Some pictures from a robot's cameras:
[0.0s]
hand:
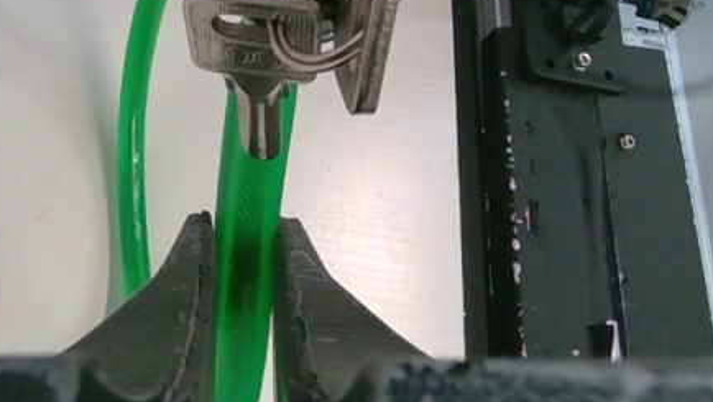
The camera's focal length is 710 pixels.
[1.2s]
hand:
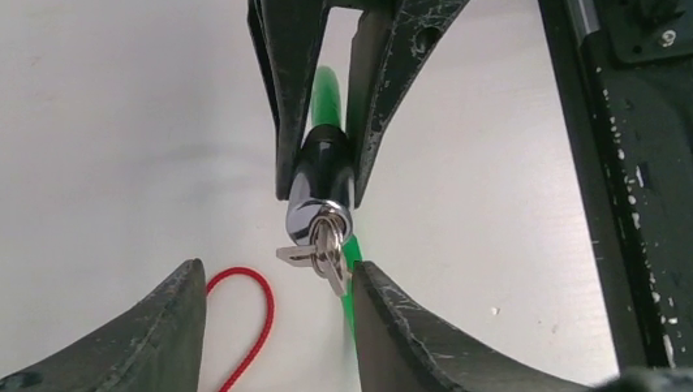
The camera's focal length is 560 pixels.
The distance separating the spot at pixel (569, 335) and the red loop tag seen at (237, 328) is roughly twenty-three centimetres.
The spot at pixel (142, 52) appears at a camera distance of forty-nine centimetres.
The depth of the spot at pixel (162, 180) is forty-five centimetres.
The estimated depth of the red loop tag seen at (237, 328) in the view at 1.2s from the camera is forty-one centimetres.
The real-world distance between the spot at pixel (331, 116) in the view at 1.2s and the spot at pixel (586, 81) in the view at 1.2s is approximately twenty-nine centimetres.
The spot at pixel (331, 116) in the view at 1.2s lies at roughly twenty-three centimetres from the camera.
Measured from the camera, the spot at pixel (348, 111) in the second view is twenty-two centimetres away.
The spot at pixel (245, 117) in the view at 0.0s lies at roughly eleven centimetres from the camera.
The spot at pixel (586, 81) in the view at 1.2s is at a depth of forty-four centimetres.
